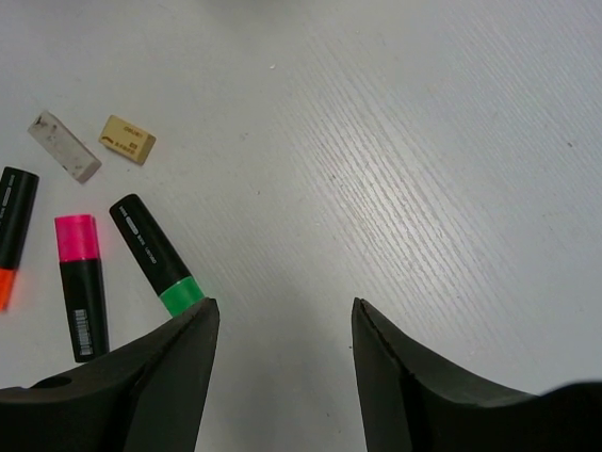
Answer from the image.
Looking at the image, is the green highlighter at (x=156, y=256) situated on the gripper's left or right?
Left

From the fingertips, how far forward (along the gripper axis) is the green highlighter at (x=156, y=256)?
~10.2 centimetres

